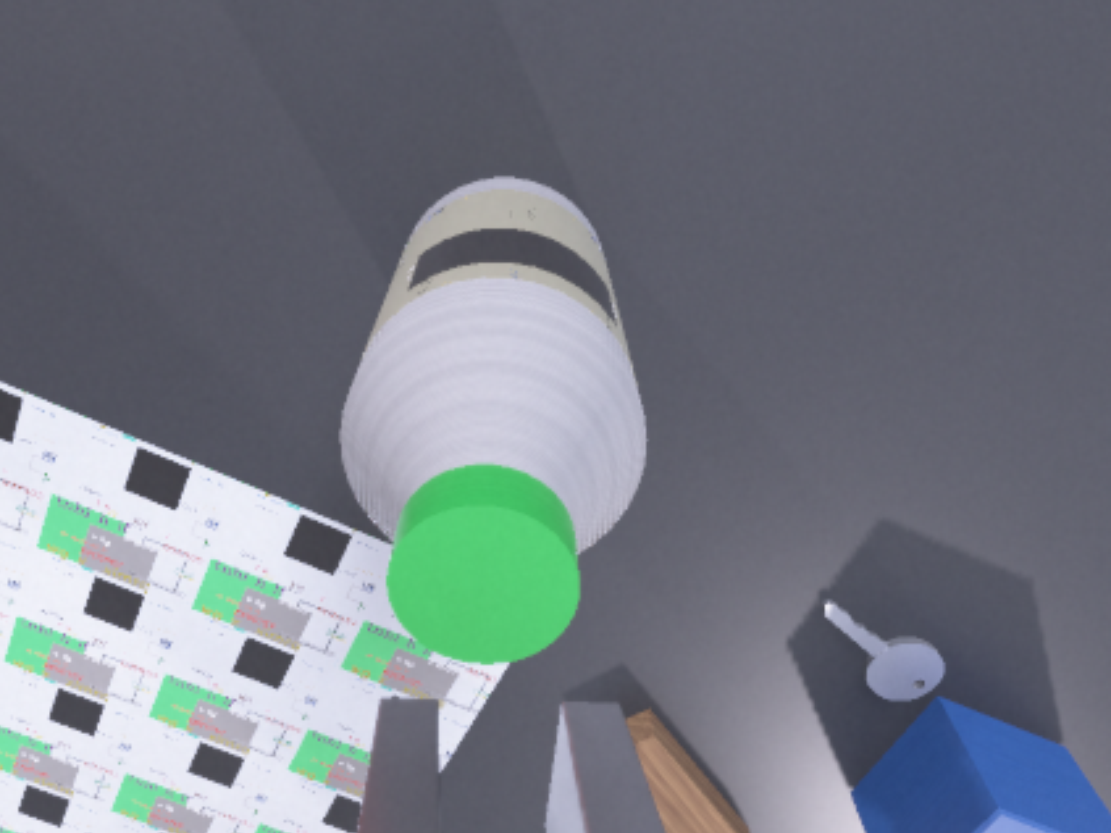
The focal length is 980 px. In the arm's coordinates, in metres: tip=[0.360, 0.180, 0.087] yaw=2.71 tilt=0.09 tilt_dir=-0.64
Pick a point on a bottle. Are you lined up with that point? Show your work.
Bottle: pixel (495, 419)
Where the gripper would land: (503, 524)
Gap right in the picture ≈ -0.002 m
Gap up in the picture ≈ 0.006 m
Picture right, in the arm's axes = (cos(yaw), sin(yaw)) = (cos(2.71), sin(2.71)) = (-0.908, 0.418)
Picture up, in the arm's axes = (-sin(yaw), cos(yaw)) = (-0.418, -0.908)
Move = gap right · picture right + gap up · picture up = -0.002 · (-0.908, 0.418) + 0.006 · (-0.418, -0.908) = (-0.001, -0.006) m
New position = tip + move = (0.360, 0.180) + (-0.001, -0.006) = (0.359, 0.174) m
Distance to move = √((-0.001)² + (-0.006)²) = 0.006 m
Lined up (within 0.02 m)? 0.006 < 0.02, so yes
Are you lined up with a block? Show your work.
Block: pixel (689, 805)
Where the gripper would land: (503, 524)
Gap right in the picture ≈ 0.080 m
Gap up in the picture ≈ -0.200 m
Picture right, in the arm's axes = (cos(yaw), sin(yaw)) = (cos(2.71), sin(2.71)) = (-0.908, 0.418)
Picture up, in the arm's axes = (-sin(yaw), cos(yaw)) = (-0.418, -0.908)
Move = gap right · picture right + gap up · picture up = 0.080 · (-0.908, 0.418) + (-0.200) · (-0.418, -0.908) = (0.011, 0.215) m
New position = tip + move = (0.360, 0.180) + (0.011, 0.215) = (0.371, 0.395) m
Distance to move = √(0.011² + 0.215²) = 0.215 m
Lined up (within 0.02 m)? 0.215 ≥ 0.02, so no
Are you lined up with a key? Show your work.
Key: pixel (891, 658)
Where the gripper would land: (503, 524)
Gap right in the picture ≈ 0.139 m
Gap up in the picture ≈ -0.135 m
Picture right, in the arm's axes = (cos(yaw), sin(yaw)) = (cos(2.71), sin(2.71)) = (-0.908, 0.418)
Picture up, in the arm's axes = (-sin(yaw), cos(yaw)) = (-0.418, -0.908)
Move = gap right · picture right + gap up · picture up = 0.139 · (-0.908, 0.418) + (-0.135) · (-0.418, -0.908) = (-0.070, 0.181) m
New position = tip + move = (0.360, 0.180) + (-0.070, 0.181) = (0.290, 0.361) m
Distance to move = √((-0.070)² + 0.181²) = 0.194 m
Lined up (within 0.02 m)? 0.194 ≥ 0.02, so no
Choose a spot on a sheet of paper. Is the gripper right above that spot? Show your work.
Sheet of paper: pixel (132, 708)
Where the gripper would land: (503, 524)
Gap right in the picture ≈ -0.133 m
Gap up in the picture ≈ -0.191 m
Picture right, in the arm's axes = (cos(yaw), sin(yaw)) = (cos(2.71), sin(2.71)) = (-0.908, 0.418)
Picture up, in the arm's axes = (-sin(yaw), cos(yaw)) = (-0.418, -0.908)
Move = gap right · picture right + gap up · picture up = -0.133 · (-0.908, 0.418) + (-0.191) · (-0.418, -0.908) = (0.201, 0.118) m
New position = tip + move = (0.360, 0.180) + (0.201, 0.118) = (0.561, 0.298) m
Distance to move = √(0.201² + 0.118²) = 0.233 m
Lined up (within 0.02 m)? 0.233 ≥ 0.02, so no
